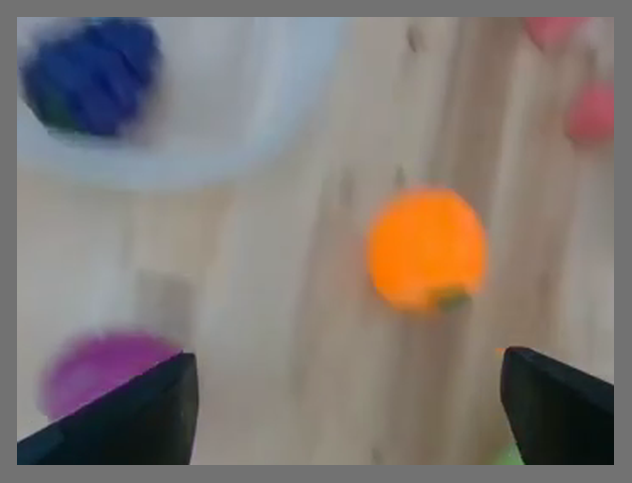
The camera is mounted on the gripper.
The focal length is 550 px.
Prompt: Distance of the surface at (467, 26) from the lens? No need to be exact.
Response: Around 30 cm.

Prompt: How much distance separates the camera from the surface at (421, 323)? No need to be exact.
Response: The surface at (421, 323) sits about 27 cm away.

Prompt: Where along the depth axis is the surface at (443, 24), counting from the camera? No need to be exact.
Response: Approximately 30 cm.

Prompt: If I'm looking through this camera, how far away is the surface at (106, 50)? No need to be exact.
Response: The camera is 22 cm from the surface at (106, 50).

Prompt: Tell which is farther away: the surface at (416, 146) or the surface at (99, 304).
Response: The surface at (416, 146) is further.

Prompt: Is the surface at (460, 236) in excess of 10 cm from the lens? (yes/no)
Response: yes

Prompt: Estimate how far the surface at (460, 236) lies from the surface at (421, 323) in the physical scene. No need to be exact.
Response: I'd say 6 cm.

